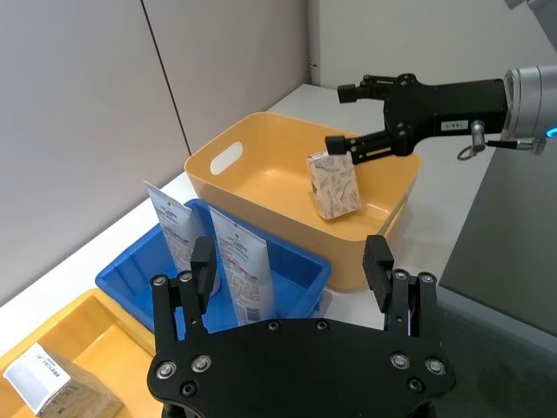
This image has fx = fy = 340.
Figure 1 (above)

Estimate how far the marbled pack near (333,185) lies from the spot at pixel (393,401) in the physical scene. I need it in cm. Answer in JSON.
{"estimate_cm": 42.8}
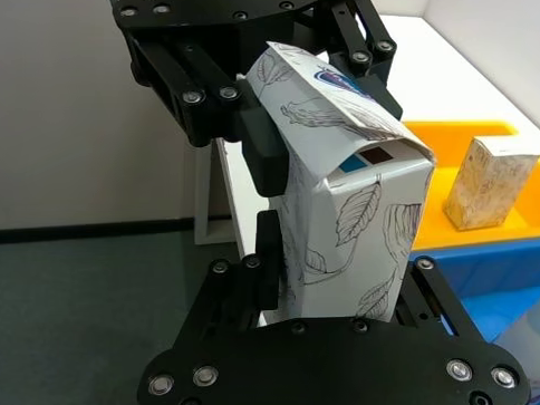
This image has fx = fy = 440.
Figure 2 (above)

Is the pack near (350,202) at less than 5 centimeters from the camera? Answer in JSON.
{"estimate": false}
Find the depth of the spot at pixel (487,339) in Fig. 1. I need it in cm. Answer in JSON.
{"estimate_cm": 118.8}
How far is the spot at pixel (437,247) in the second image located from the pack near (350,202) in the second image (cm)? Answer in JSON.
{"estimate_cm": 32.0}
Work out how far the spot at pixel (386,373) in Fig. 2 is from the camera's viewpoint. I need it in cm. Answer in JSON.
{"estimate_cm": 10.9}
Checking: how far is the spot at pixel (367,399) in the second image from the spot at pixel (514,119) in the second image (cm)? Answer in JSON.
{"estimate_cm": 70.5}
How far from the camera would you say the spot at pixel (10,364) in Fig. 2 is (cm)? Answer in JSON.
{"estimate_cm": 107.1}
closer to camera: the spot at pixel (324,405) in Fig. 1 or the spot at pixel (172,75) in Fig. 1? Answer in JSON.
{"estimate": "spot at pixel (324,405) in Fig. 1"}
